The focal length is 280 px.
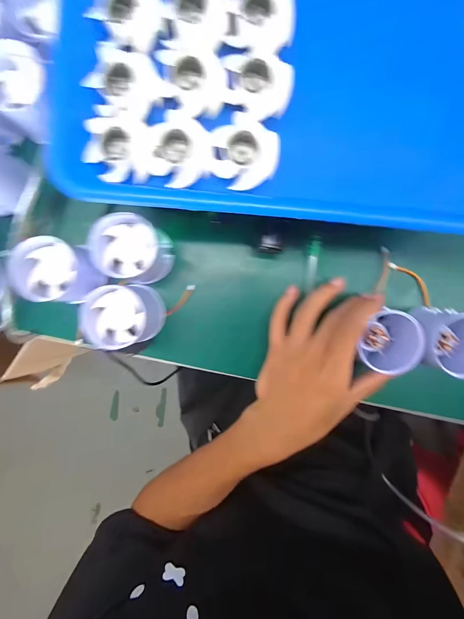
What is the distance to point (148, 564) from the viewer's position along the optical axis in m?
0.292

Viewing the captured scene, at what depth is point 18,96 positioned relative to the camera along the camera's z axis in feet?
0.770

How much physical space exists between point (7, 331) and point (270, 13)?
0.336 metres

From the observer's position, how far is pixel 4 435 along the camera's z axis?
1.457 metres

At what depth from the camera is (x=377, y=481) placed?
1.307ft

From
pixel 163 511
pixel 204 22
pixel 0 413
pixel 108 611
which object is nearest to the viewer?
pixel 204 22

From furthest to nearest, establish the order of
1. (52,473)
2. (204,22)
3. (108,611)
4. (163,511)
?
(52,473) > (163,511) > (108,611) > (204,22)

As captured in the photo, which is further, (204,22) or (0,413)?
(0,413)

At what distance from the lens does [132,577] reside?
282mm

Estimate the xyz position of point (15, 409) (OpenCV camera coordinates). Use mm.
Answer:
(-1142, 528, 1490)

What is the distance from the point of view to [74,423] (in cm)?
178.1

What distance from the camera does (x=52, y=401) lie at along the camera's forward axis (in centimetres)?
166.3

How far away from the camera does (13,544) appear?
1.618 meters

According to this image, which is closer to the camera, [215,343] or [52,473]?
[215,343]

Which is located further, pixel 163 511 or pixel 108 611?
pixel 163 511

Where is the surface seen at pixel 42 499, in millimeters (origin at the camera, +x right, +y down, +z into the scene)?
(-1123, 1127, 1679)

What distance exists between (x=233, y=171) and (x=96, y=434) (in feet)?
6.972

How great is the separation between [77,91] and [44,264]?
0.438ft

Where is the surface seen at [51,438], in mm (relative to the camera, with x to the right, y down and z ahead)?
(-1074, 769, 1683)

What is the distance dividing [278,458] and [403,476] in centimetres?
27.3

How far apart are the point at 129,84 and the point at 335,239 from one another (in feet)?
0.671

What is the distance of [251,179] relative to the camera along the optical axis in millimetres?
199

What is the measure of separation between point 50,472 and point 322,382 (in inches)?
80.15
